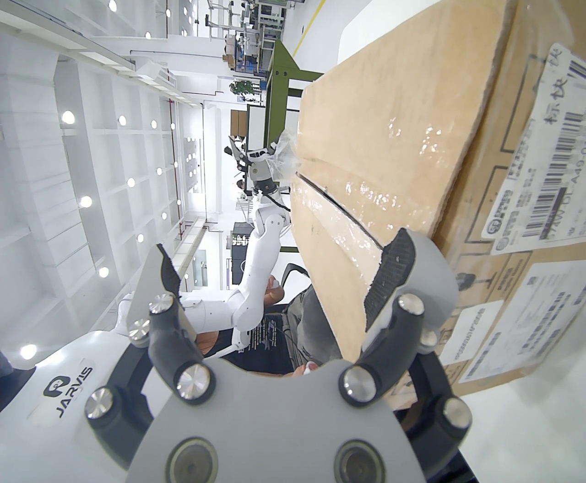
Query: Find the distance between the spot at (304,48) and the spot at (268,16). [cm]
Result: 170
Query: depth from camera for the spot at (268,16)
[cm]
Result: 397
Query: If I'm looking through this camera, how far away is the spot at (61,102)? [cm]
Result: 355
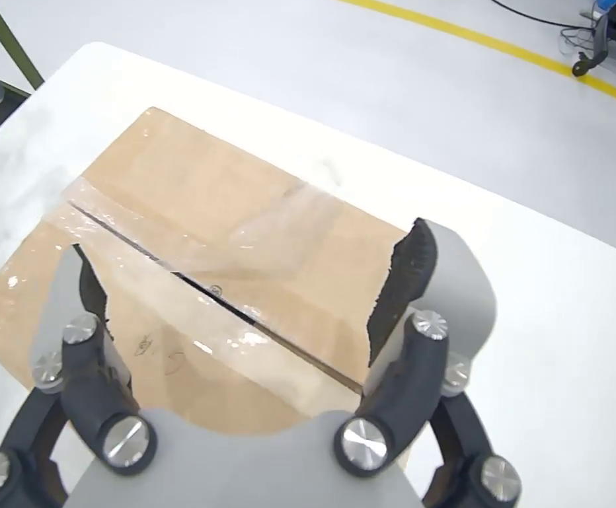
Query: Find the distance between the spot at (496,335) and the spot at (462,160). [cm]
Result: 111
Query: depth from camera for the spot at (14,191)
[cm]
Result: 38
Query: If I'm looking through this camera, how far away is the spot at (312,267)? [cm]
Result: 24
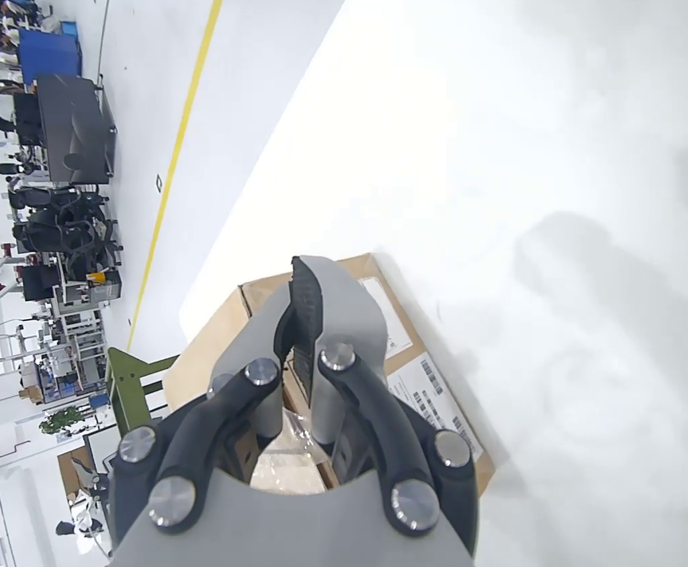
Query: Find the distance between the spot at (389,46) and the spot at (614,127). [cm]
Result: 19
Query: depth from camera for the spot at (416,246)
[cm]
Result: 31
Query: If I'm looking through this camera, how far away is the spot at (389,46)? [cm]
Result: 27
